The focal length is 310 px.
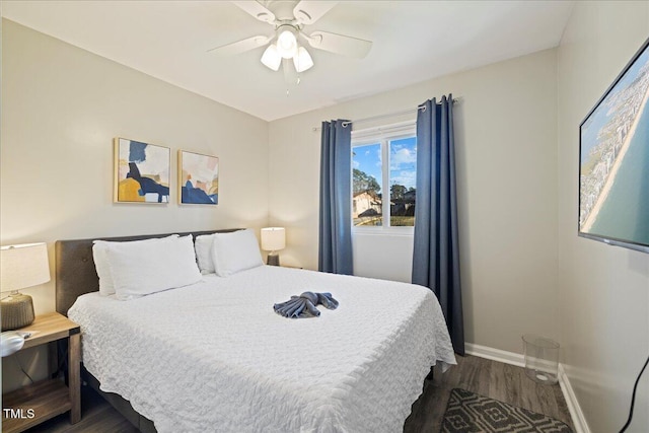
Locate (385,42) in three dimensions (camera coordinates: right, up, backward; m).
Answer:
(0.47, 1.33, -2.33)

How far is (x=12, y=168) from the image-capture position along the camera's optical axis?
6.69 ft

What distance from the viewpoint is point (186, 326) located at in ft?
5.52

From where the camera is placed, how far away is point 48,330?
6.20 ft

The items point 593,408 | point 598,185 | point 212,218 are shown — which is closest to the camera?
point 598,185

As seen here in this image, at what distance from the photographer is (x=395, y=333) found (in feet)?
5.18

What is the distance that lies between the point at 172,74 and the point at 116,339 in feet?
7.39

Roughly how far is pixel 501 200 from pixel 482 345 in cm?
130

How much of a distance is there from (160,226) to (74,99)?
119cm

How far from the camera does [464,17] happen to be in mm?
2061

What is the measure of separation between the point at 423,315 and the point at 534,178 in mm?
1519

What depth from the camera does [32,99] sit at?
2.12m

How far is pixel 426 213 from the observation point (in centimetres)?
284

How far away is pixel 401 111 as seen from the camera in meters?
3.09

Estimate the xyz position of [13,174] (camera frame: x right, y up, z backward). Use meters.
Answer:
(-2.08, 0.28, -2.04)

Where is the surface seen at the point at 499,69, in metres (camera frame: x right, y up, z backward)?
(1.50, 1.26, -2.62)

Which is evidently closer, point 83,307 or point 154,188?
point 83,307

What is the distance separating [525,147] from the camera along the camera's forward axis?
8.25ft

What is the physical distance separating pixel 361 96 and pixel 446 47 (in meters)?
1.09

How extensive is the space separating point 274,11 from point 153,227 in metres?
2.12

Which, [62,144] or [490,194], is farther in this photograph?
[490,194]

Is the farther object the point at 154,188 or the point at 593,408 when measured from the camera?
the point at 154,188

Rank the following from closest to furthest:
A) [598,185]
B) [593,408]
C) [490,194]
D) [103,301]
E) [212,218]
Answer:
[598,185], [593,408], [103,301], [490,194], [212,218]
